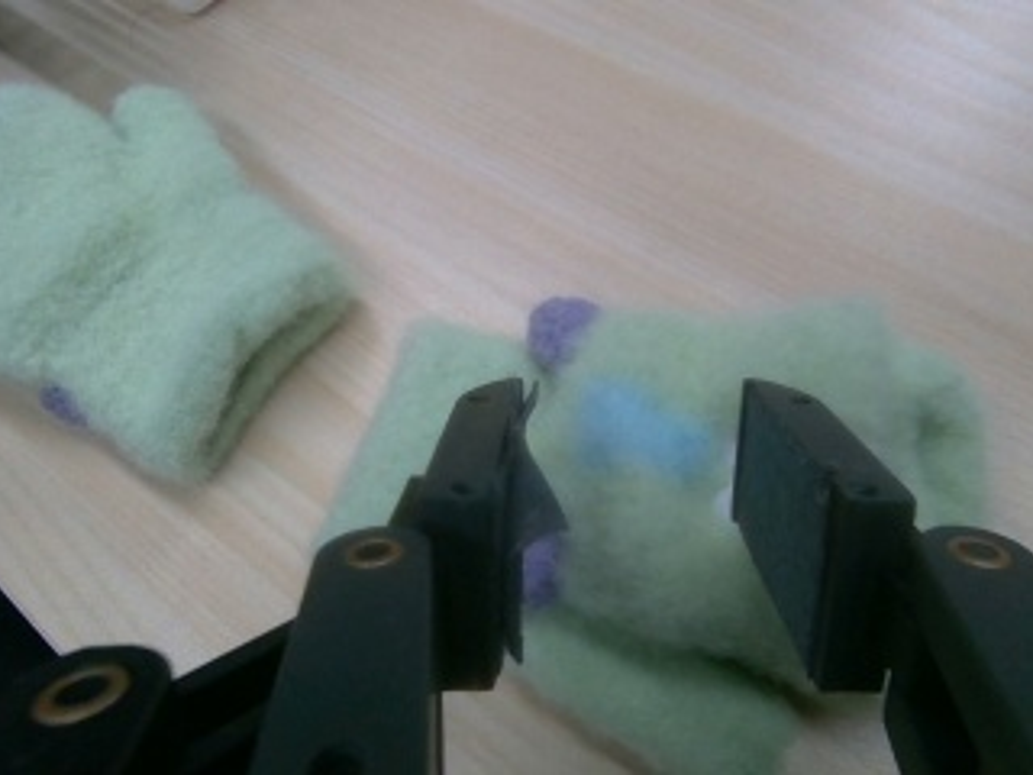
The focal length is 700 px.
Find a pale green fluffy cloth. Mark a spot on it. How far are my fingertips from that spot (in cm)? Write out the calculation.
Where the fingertips would meet: pixel (622, 428), depth ≈ 11.2 cm
Pale green fluffy cloth: pixel (98, 269), depth ≈ 15.2 cm
Forward = object depth − fingertip depth = 15.2 − 11.2 = 4.0 cm
Right of the fingertips ≈ -11.1 cm
Down from the fingertips ≈ -3.2 cm
Straight-line distance = √(forward² + right² + down²) = √(4.0² + (-11.1)² + (-3.2)²) = 12.2 cm
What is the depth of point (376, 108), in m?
0.194
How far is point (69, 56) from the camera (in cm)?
21.8
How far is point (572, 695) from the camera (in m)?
0.119
